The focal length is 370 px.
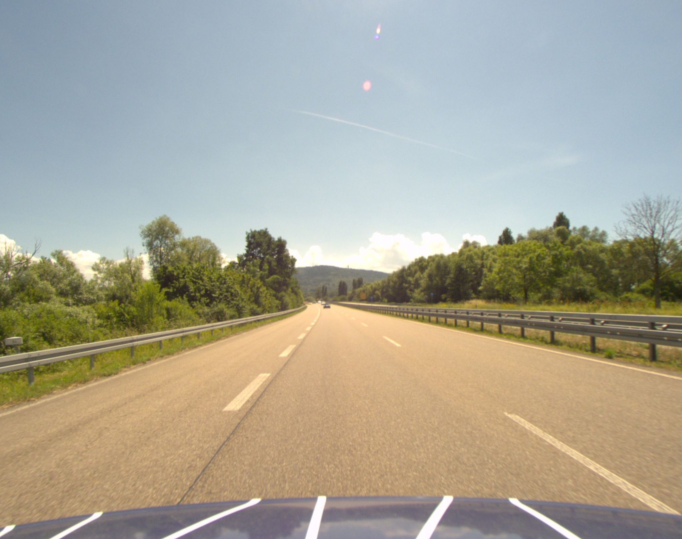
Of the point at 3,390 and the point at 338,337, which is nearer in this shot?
the point at 3,390

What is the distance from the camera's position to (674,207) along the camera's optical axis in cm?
3110

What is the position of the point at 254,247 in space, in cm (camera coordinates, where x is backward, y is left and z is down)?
(-5937, 1398, -329)

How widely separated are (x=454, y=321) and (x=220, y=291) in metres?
18.7

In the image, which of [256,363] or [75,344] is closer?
[256,363]

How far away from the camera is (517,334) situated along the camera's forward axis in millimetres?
15286

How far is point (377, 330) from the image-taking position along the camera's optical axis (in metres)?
19.8

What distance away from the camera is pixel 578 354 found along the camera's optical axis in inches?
401

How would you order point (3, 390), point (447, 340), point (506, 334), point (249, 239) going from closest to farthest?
point (3, 390)
point (447, 340)
point (506, 334)
point (249, 239)

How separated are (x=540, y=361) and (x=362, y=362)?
14.4ft

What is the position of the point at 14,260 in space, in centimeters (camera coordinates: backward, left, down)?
(-4479, 4080, -104)

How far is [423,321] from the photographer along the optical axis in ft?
86.2

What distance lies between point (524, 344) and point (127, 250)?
56.1 m

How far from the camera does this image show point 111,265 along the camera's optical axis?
57189 mm

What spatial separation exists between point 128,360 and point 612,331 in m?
13.6

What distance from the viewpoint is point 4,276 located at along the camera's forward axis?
4875 centimetres

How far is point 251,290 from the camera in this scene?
39.8m

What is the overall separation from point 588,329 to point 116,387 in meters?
12.2

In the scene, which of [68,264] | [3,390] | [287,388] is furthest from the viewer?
[68,264]

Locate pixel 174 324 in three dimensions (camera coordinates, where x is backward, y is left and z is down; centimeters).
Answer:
(-2081, 967, 315)

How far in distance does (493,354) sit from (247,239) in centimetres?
5225

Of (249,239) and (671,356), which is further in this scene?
(249,239)

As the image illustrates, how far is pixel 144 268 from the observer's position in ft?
173
